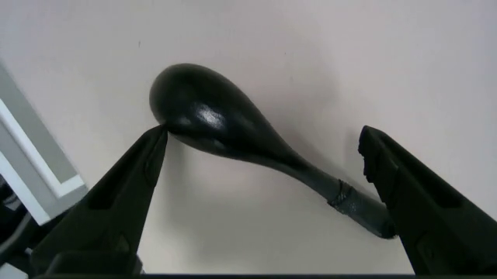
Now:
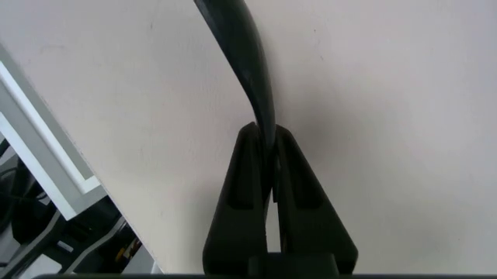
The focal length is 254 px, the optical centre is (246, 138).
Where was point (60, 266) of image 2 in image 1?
[26, 275]
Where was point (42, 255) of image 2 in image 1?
[7, 265]
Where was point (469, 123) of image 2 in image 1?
[414, 140]
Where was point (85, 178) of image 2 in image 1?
[62, 182]
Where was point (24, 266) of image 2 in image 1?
out of view
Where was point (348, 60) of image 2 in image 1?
[313, 83]
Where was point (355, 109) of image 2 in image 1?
[318, 125]
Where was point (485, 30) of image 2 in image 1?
[425, 63]
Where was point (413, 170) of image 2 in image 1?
hidden
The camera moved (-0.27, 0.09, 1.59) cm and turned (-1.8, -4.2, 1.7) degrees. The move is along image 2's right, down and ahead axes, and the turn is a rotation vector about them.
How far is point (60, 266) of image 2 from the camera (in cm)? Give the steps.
In image 1: (26, 275)
Lens distortion: small
With the camera's turn undone = (26, 275) rotated by (1.8, 4.2, -1.7) degrees = (63, 263)
Disparity in x = 63 − 60 = 3 px, too small to triangulate
Depth by eye ≈ 64.7 cm
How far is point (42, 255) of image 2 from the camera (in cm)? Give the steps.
In image 1: (7, 265)
Lens distortion: small
With the camera's turn undone = (7, 265) rotated by (1.8, 4.2, -1.7) degrees = (46, 254)
Disparity in x = 46 − 42 = 4 px, too small to triangulate
Depth by eye ≈ 62.3 cm
